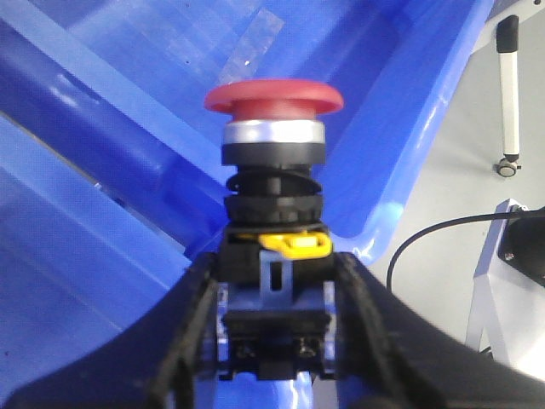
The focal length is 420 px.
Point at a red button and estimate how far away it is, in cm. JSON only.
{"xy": [274, 97], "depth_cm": 10.7}
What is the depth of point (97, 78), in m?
0.209
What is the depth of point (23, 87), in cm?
21.3
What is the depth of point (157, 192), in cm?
24.0
